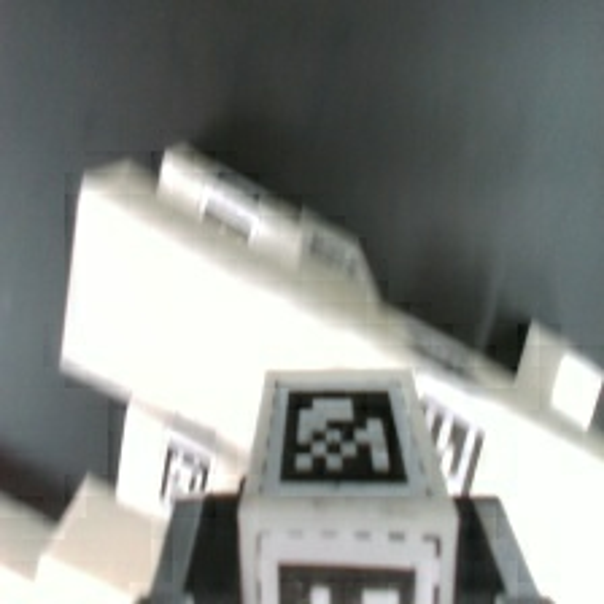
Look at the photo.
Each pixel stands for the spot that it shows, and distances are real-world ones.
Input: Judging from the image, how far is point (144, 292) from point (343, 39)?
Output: Around 12.8 cm.
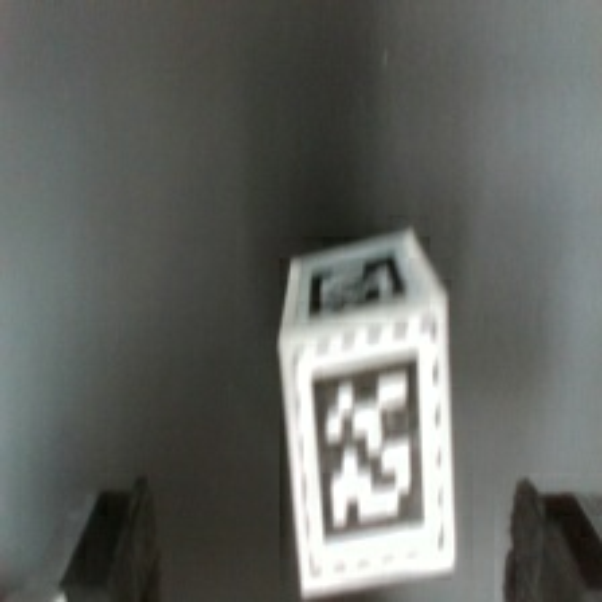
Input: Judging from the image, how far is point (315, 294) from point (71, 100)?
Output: Around 6.5 cm.
